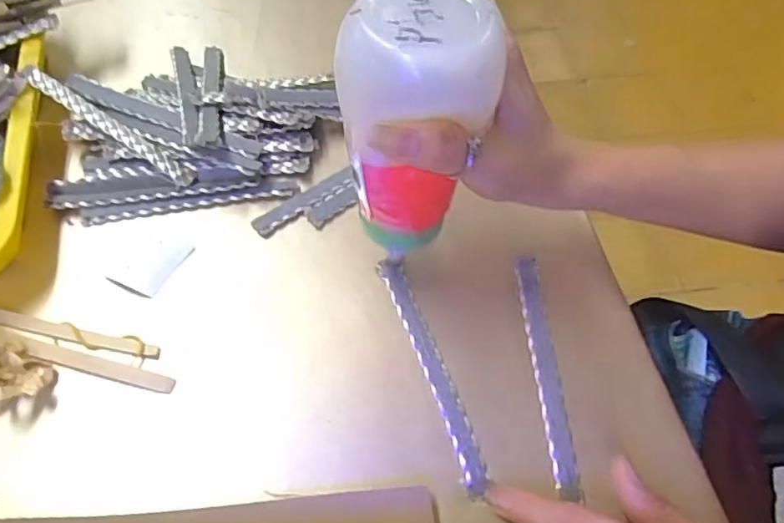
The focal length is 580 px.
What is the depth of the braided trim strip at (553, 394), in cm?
31.2
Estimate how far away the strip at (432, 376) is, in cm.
31.3
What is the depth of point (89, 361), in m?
0.310
